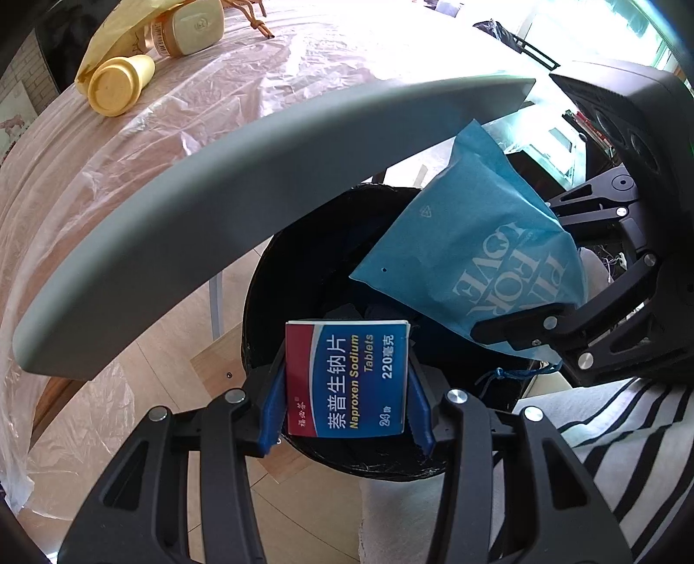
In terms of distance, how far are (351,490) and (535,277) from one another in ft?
3.37

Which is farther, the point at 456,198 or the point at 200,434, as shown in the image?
the point at 456,198

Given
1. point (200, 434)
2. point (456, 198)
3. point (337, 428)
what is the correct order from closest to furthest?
point (200, 434)
point (337, 428)
point (456, 198)

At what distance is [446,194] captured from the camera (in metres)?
0.12

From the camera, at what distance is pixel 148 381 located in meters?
0.79

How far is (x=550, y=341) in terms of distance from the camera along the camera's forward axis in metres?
0.09

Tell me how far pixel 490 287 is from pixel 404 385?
0.07 meters

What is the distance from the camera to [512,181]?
0.10m

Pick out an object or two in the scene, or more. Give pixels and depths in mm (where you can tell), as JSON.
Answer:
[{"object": "tan jar", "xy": [190, 26]}, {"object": "yellow bag", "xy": [125, 29]}, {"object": "pouch", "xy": [469, 261], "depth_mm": 122}, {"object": "striped sleeve", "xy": [630, 434]}, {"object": "yellow cup", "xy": [116, 83]}, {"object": "black-lined trash bin", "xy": [299, 268]}]

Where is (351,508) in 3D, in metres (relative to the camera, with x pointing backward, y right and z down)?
(-0.747, 0.028, 0.854)

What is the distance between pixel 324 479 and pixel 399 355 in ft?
3.20

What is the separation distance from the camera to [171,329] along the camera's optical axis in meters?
0.88

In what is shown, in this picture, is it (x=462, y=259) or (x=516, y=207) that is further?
(x=462, y=259)

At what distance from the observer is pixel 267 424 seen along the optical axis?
0.07 meters

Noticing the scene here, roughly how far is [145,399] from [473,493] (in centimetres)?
115.7

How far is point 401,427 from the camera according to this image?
85 millimetres

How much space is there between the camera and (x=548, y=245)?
0.10 m

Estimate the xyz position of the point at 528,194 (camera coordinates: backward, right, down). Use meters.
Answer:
(-0.100, 0.088, -0.043)
